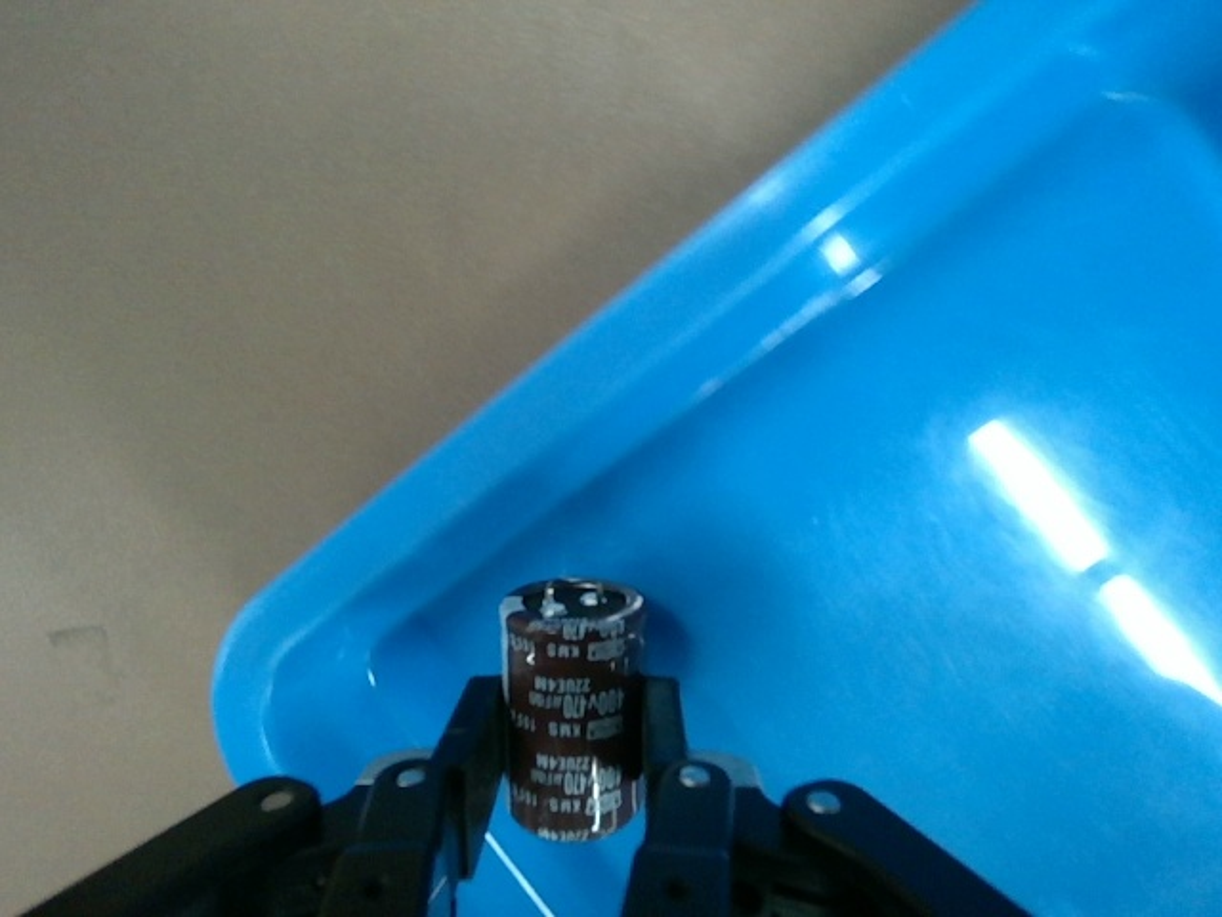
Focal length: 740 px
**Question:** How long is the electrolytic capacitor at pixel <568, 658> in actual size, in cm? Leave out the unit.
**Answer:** 5.0

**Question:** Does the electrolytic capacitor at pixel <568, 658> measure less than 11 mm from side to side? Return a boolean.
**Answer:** false

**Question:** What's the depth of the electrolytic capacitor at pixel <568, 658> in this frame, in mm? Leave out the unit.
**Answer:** 137

